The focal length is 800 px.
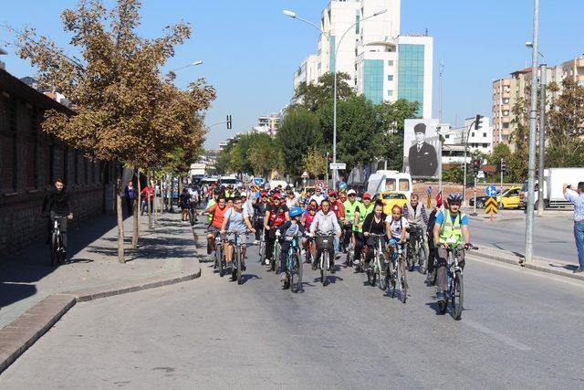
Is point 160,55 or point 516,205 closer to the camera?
point 160,55

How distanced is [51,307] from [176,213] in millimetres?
38477

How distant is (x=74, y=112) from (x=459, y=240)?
1502 centimetres

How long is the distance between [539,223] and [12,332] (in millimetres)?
35747

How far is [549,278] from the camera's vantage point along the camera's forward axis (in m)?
16.7

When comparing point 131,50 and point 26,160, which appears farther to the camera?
point 26,160

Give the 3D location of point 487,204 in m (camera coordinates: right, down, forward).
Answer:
(9.63, 0.45, 39.59)

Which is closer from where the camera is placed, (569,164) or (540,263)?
(540,263)

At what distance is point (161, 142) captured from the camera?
17.8 meters

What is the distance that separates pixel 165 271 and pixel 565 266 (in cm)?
893

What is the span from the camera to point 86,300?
12695mm

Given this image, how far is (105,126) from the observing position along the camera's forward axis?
17078 millimetres

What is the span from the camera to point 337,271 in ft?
58.4

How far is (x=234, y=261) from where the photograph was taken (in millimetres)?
15547

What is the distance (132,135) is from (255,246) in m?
10.2

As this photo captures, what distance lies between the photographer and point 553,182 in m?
57.7

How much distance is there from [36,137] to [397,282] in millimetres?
13136

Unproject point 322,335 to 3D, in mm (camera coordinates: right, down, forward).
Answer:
(364, 1674, 9586)

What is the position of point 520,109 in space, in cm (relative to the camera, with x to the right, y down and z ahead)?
(2125, -798, 7481)

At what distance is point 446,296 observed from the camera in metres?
11.2

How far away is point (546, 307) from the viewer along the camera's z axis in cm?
1228

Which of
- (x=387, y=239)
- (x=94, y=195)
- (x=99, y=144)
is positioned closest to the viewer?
(x=387, y=239)

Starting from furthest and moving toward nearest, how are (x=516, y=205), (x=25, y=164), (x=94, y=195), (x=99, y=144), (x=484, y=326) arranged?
(x=516, y=205), (x=94, y=195), (x=25, y=164), (x=99, y=144), (x=484, y=326)
